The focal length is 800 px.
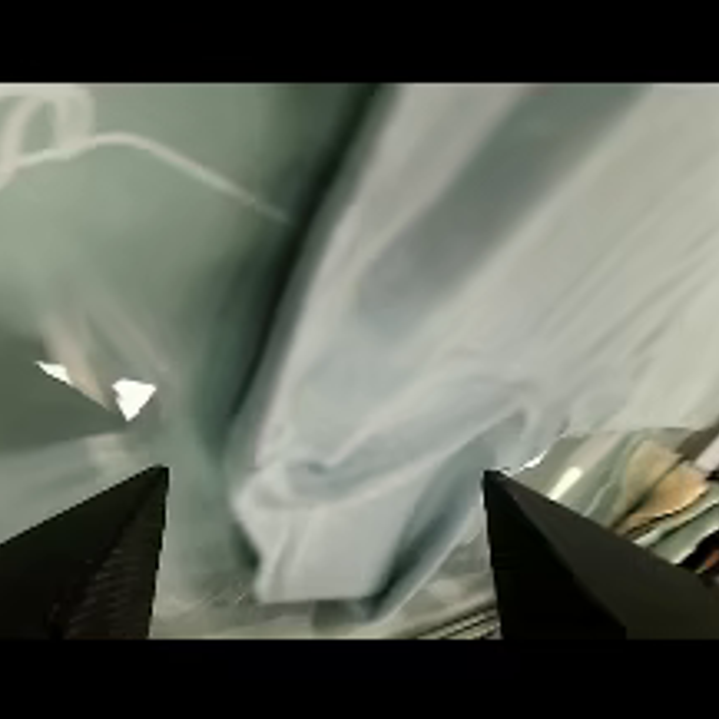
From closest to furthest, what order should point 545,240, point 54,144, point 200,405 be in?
point 54,144 < point 200,405 < point 545,240

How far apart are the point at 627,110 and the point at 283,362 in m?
0.131

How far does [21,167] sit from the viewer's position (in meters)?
0.118

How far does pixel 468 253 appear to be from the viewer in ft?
0.747

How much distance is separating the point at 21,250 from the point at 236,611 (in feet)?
0.604

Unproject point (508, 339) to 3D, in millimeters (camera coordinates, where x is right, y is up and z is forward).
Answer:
(53, 7, 285)

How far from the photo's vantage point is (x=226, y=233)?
157mm

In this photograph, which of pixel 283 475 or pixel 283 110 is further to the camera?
pixel 283 475

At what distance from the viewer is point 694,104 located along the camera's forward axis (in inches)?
10.66

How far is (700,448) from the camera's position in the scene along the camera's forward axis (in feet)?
2.645

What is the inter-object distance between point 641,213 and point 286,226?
0.179 m

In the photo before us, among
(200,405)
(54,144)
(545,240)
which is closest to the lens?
(54,144)

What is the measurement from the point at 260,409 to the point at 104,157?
91mm

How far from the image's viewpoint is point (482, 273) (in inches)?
9.47

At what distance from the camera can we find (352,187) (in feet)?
0.572

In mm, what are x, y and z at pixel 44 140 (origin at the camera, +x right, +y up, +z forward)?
(-47, 33, 118)

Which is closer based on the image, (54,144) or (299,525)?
(54,144)

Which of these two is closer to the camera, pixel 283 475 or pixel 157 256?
pixel 157 256

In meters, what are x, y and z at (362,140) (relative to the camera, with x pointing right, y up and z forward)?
(0.001, 0.046, 0.167)

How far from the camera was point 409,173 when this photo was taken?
0.185 m

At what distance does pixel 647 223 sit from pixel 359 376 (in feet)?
0.488

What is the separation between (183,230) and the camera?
14.8 centimetres
